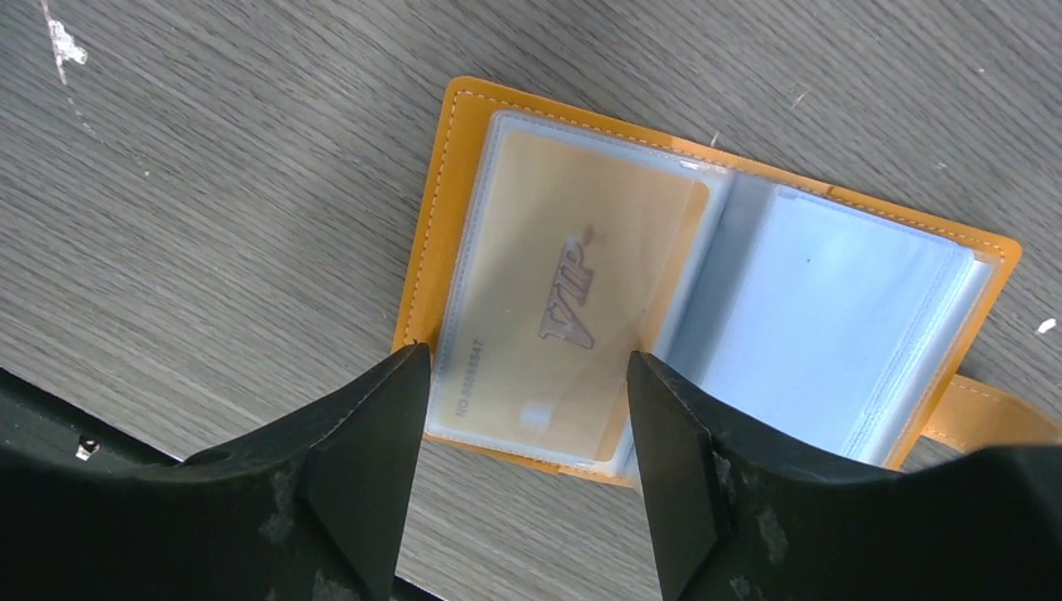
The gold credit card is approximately 0.06m in width.
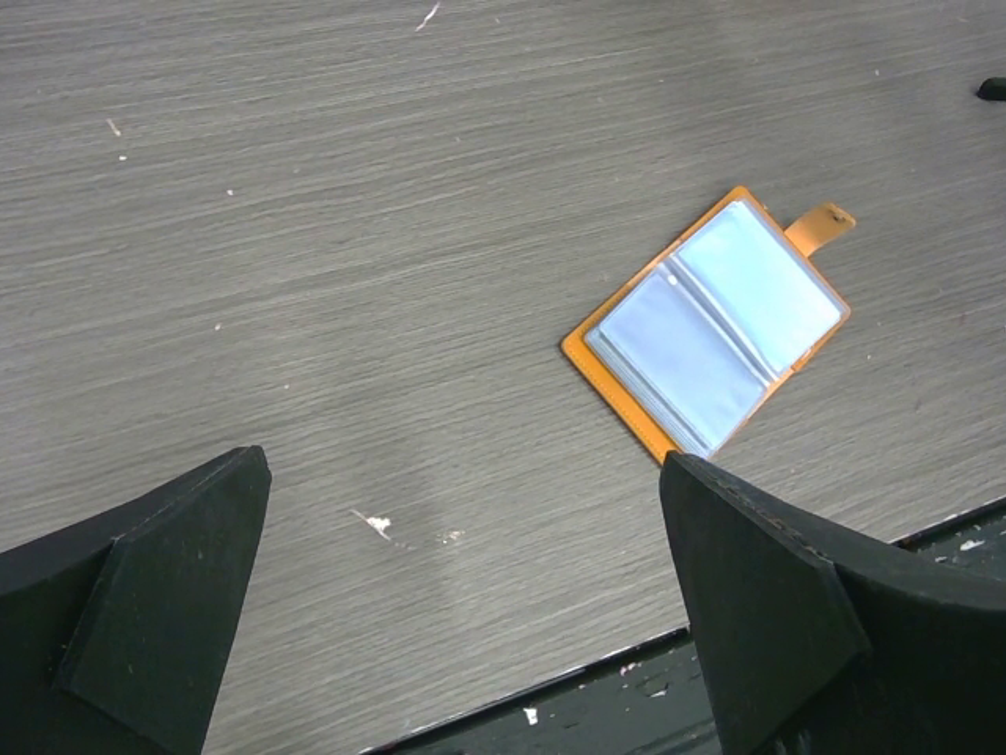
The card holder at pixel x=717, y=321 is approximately 0.10m in width.
